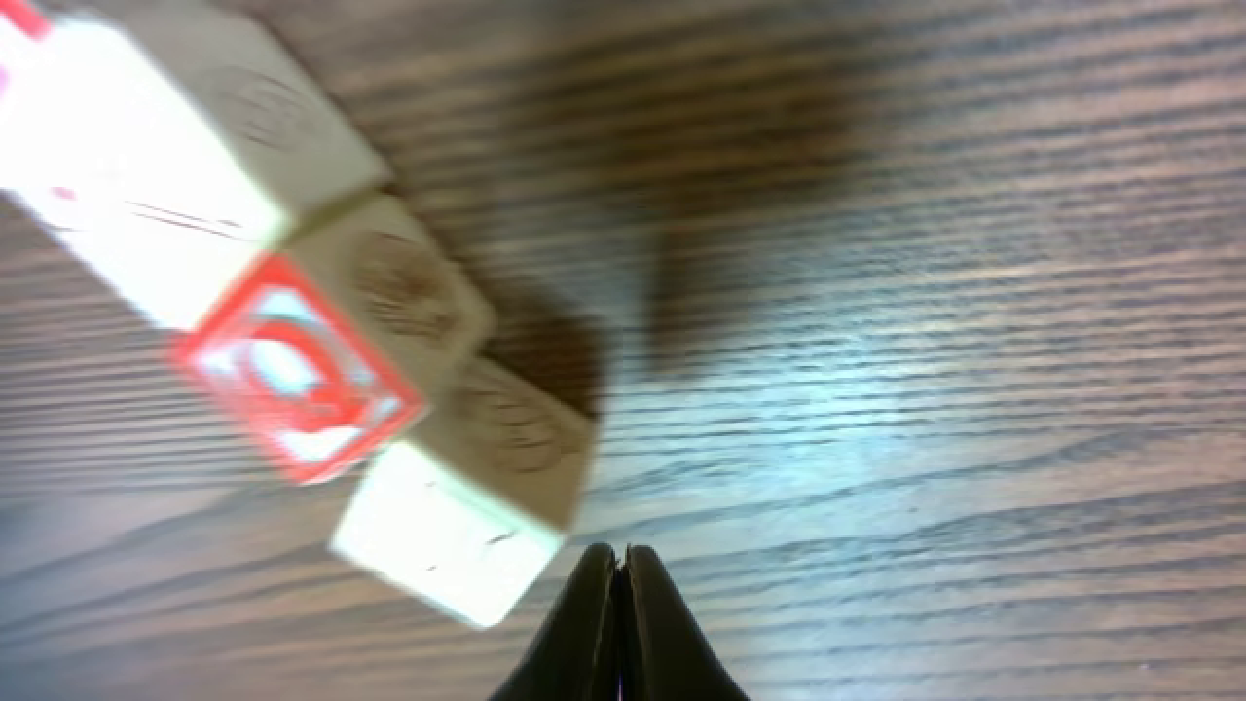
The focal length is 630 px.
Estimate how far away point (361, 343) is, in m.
0.085
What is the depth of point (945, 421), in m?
0.110
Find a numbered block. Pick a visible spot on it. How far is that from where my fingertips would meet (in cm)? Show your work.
Where the fingertips would meet: pixel (616, 580), depth: about 9.5 cm
Numbered block: pixel (460, 515), depth: about 9.6 cm
Ahead = object depth - fingertip depth = 9.6 - 9.5 = 0.1 cm
Right of the fingertips: about -2.4 cm
Down from the fingertips: about -0.9 cm
Straight-line distance = sqrt(ahead^2 + right^2 + down^2) = sqrt(0.1^2 + (-2.4)^2 + (-0.9)^2) = 2.6 cm
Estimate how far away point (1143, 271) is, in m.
0.093
